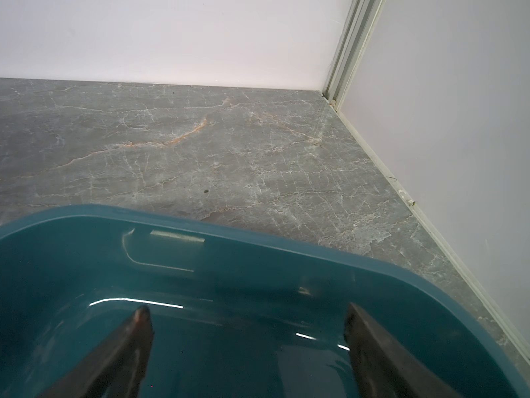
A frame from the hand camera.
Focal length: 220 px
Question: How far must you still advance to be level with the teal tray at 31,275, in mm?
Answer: approximately 26 mm

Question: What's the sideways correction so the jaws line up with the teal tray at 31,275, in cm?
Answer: left 11.9 cm

